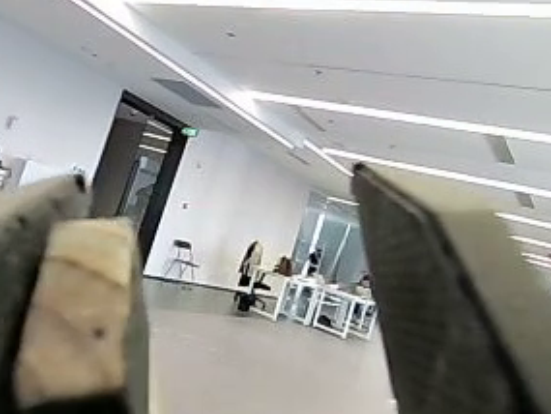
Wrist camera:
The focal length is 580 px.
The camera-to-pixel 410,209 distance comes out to 74 millimeters.
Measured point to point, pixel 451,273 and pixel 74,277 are 44 millimeters apart.
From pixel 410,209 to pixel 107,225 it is 41 millimeters.
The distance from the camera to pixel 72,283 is 72 millimeters.
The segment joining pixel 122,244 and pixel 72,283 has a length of 9 millimeters.
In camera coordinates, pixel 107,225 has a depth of 81 millimeters.
